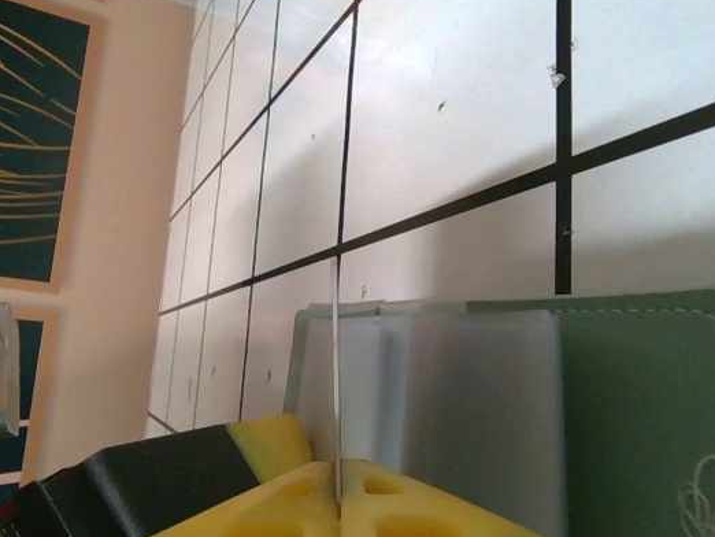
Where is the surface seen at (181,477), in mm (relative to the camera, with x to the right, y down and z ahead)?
(-44, 53, 131)

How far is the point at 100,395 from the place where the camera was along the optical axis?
1.885 ft

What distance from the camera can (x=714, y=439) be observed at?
0.078 meters

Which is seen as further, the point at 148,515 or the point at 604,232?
the point at 148,515

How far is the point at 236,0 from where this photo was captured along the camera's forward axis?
0.422 m

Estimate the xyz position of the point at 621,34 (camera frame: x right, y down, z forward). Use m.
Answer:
(0.050, -0.044, 0.106)

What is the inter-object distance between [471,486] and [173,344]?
1.309 feet

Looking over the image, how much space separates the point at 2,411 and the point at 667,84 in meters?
0.195

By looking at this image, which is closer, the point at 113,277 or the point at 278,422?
the point at 278,422

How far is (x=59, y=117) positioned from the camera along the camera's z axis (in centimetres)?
59.7

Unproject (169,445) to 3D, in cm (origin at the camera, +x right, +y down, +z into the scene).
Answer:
(-4.9, 4.6, 13.5)

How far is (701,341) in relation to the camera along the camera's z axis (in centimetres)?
8.2

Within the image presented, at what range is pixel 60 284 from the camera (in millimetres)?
575

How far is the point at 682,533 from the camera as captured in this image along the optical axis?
0.079 meters

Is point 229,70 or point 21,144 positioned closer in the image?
point 229,70

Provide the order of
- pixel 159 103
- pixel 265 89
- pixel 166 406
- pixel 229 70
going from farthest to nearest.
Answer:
1. pixel 159 103
2. pixel 166 406
3. pixel 229 70
4. pixel 265 89

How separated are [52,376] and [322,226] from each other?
1.587 ft

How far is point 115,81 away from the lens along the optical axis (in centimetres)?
62.9

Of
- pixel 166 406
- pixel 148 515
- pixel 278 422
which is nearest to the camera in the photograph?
pixel 148 515

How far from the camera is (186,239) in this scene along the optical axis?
0.471 metres

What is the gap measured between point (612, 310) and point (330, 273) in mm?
120

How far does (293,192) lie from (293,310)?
5.6 cm

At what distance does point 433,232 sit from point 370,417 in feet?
0.176
